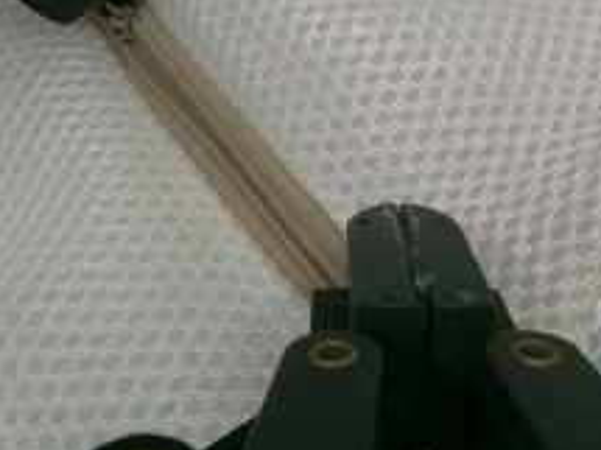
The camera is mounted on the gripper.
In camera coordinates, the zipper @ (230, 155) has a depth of 5 inches.
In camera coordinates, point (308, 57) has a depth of 5 inches.
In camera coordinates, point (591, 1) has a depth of 5 inches.
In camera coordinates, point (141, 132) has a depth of 5 inches.
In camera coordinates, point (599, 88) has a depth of 4 inches.
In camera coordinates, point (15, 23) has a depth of 7 inches.
